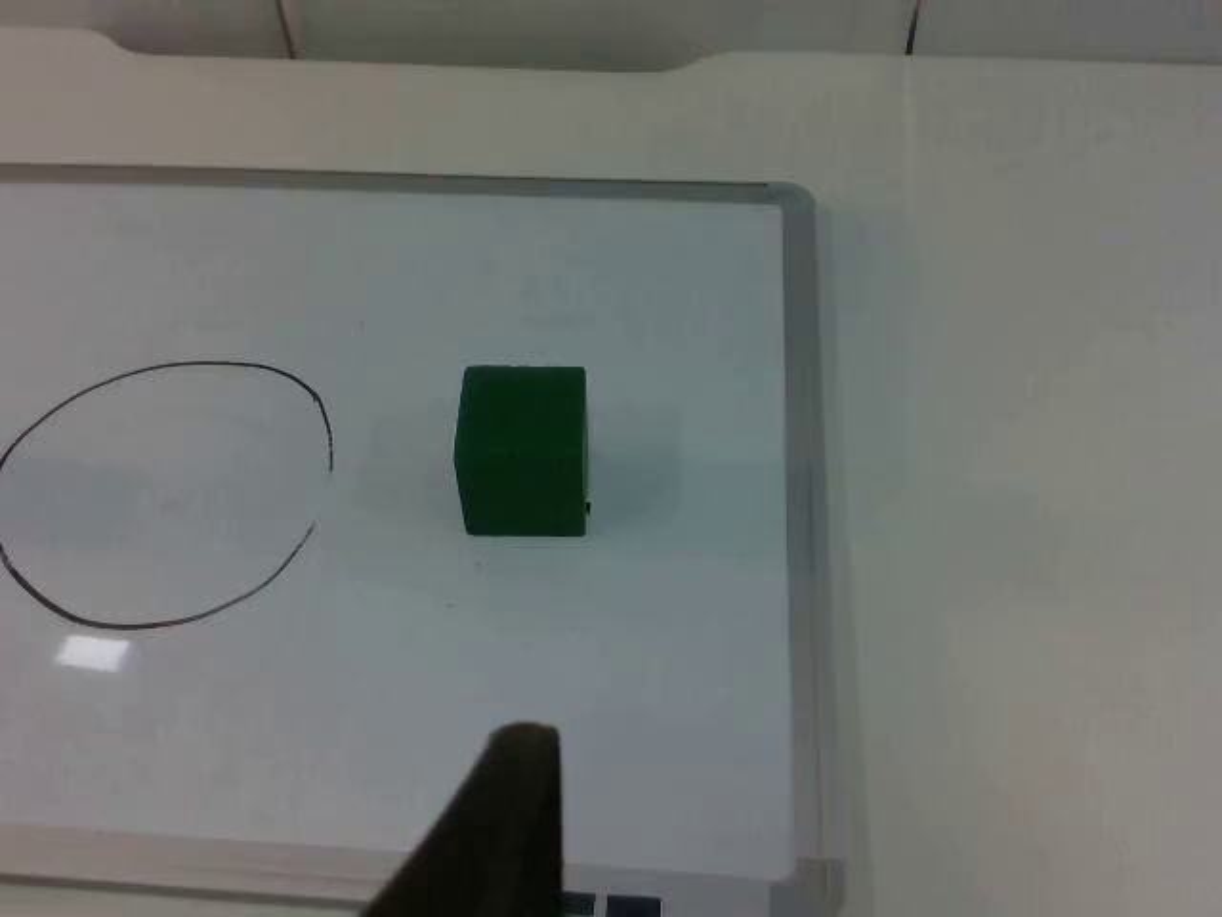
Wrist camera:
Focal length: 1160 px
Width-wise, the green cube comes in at 4.9 cm.
